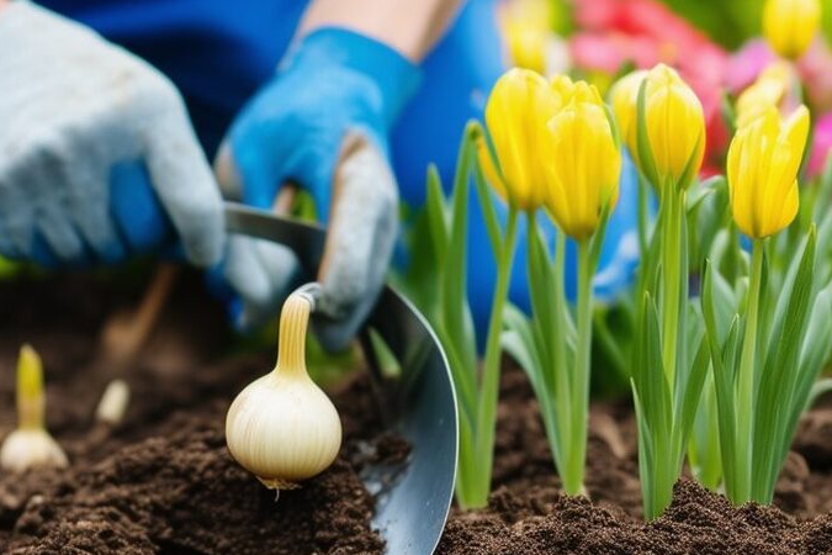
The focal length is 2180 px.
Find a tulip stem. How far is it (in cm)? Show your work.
Location: (491, 371)
Opposite edges: (476, 505), (509, 209)
Size in the image = √((509 − 476)² + (505 − 209)²) = 298 px
Real size ≈ 13.9 cm
Depth = focal length × real size / size in the image = 2180 × 13.9 / 298 = 101.7 cm
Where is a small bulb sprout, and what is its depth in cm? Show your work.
Location: (285, 411)
Opposite edges: (276, 489), (298, 290)
Size in the image = √((298 − 276)² + (489 − 290)²) = 200 px
Real size ≈ 8.8 cm
Depth = focal length × real size / size in the image = 2180 × 8.8 / 200 = 95.9 cm
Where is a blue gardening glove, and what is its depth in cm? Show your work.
Location: (332, 167)
Opposite edges: (319, 338), (338, 27)
Size in the image = √((338 − 319)² + (338 − 27)²) = 312 px
Real size ≈ 16.2 cm
Depth = focal length × real size / size in the image = 2180 × 16.2 / 312 = 113.2 cm
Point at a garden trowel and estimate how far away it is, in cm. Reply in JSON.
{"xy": [399, 408], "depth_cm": 105.8}
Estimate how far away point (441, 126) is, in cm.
148.0
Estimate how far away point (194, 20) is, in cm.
140.5
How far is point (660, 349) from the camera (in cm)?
94.5
